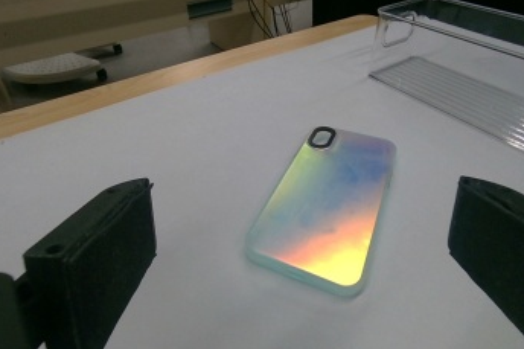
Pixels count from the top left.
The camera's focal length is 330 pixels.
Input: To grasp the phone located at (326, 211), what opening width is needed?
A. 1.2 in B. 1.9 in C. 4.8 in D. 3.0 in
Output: D. 3.0 in
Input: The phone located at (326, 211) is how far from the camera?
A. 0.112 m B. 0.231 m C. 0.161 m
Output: B. 0.231 m
